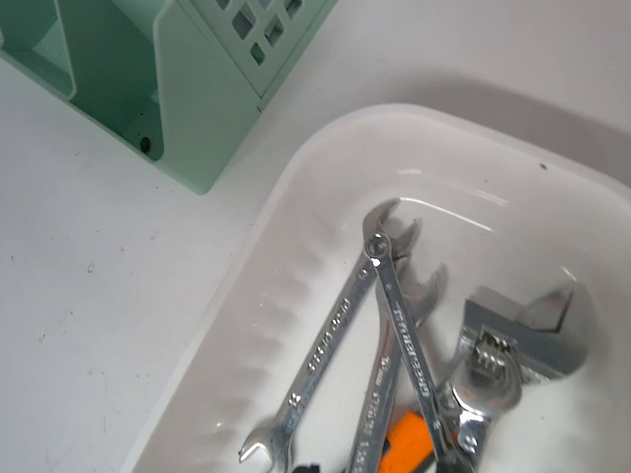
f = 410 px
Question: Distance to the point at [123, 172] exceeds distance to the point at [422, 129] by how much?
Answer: about 12.0 centimetres

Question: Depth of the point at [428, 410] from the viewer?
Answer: about 18.2 centimetres

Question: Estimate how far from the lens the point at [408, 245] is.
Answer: about 21.6 centimetres

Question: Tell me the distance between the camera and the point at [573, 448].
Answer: about 16.8 centimetres

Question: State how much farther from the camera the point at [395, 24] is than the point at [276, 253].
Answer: about 7.1 centimetres

